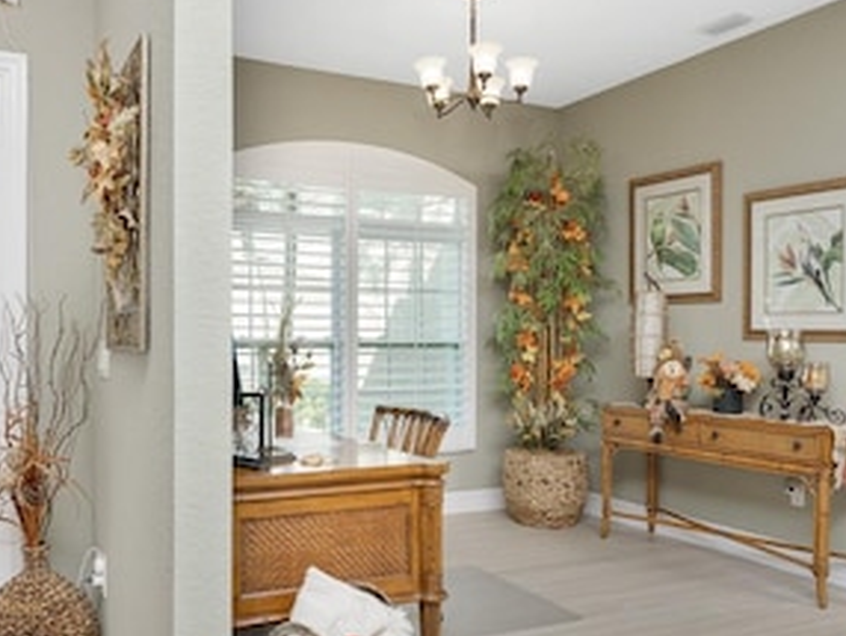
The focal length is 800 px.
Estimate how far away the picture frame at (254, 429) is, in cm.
256.8
